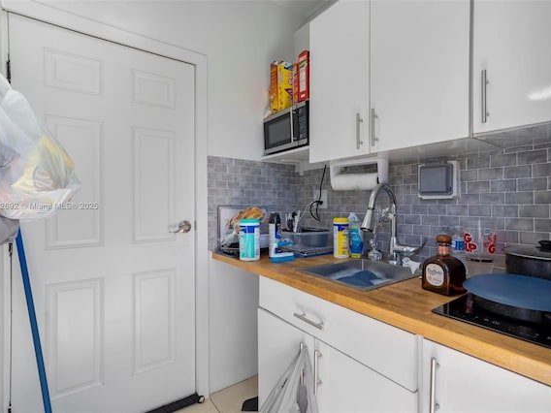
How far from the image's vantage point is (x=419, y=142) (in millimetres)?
1068

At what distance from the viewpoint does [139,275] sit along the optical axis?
5.25ft

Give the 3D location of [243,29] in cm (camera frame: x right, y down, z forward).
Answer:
(-20, -113, 190)

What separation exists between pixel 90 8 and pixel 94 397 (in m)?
1.89

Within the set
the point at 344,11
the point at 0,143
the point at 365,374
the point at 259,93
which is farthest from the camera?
the point at 259,93

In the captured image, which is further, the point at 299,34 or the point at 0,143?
the point at 299,34

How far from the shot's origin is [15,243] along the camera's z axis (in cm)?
131

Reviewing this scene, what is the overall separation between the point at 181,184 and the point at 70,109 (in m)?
0.61

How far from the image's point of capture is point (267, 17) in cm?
200

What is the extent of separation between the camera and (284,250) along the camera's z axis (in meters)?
1.62

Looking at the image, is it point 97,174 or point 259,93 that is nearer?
point 97,174

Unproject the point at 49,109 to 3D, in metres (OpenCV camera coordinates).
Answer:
(-1.02, -0.44, 1.38)

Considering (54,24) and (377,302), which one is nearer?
(377,302)

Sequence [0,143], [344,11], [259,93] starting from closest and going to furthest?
1. [0,143]
2. [344,11]
3. [259,93]

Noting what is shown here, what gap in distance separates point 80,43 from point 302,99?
3.64 ft

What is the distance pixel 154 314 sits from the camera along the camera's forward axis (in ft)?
5.39

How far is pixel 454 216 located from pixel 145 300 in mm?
1592

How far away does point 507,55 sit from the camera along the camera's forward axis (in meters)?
0.84

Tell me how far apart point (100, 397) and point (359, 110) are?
1.86 meters

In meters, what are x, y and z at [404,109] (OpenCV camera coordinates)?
(0.49, -0.37, 1.11)

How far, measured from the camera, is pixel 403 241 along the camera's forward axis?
1.49 m

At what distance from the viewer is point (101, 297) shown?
1502mm

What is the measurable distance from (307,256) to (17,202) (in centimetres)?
121
